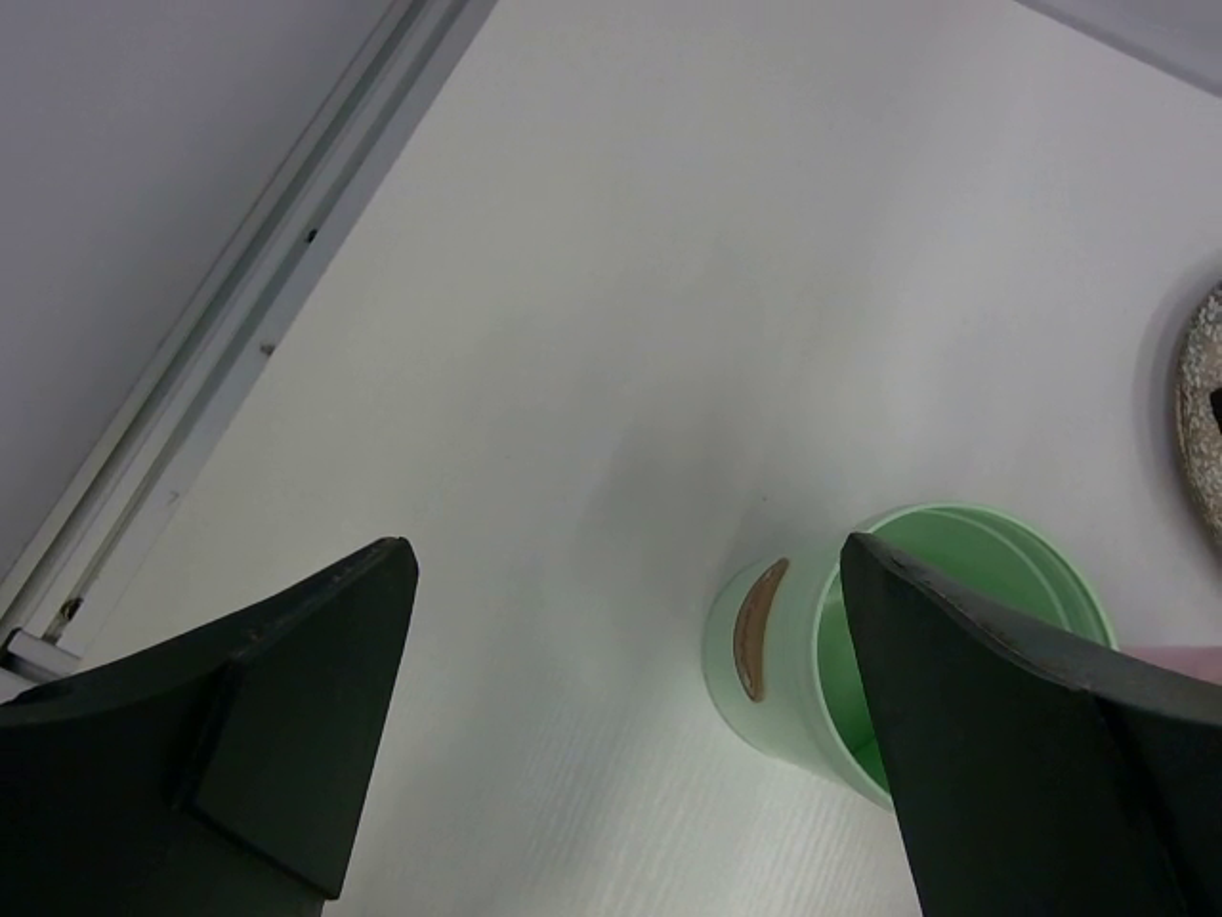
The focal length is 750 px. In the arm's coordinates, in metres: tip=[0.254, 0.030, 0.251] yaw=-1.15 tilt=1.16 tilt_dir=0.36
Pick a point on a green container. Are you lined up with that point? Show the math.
Green container: at (783, 677)
Going straight down, the gripper lands at: (565, 629)
Offset right in the image ≈ 0.070 m
Offset up in the image ≈ -0.024 m
Image right, in the arm's axes = (cos(yaw), sin(yaw)) = (cos(-1.15), sin(-1.15)) = (0.408, -0.913)
Image up, in the arm's axes = (-sin(yaw), cos(yaw)) = (0.913, 0.408)
Move = offset right · image right + offset up · image up = 0.070 · (0.408, -0.913) + (-0.024) · (0.913, 0.408) = (0.007, -0.074) m
New position = tip + move = (0.254, 0.030) + (0.007, -0.074) = (0.261, -0.044) m
Length of the move = √(0.007² + (-0.074)²) = 0.074 m
Lined up (within 0.02 m)? 0.074 ≥ 0.02, so no
